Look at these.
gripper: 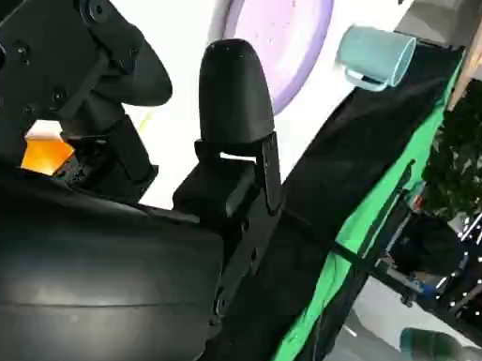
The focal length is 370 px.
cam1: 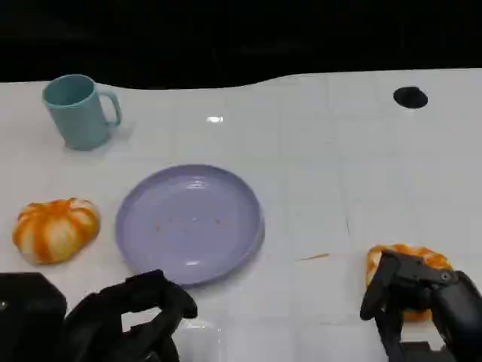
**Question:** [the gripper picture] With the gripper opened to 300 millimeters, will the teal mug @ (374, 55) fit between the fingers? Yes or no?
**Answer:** yes

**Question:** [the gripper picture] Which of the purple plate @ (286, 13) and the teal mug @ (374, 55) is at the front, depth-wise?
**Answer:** the purple plate

